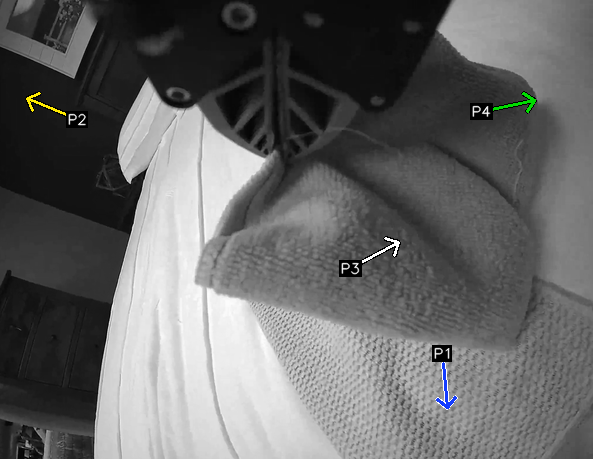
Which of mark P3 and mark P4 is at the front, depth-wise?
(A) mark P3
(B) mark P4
(A)
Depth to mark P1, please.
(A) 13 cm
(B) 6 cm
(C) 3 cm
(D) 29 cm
(A)
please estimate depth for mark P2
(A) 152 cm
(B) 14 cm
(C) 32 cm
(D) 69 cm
(A)
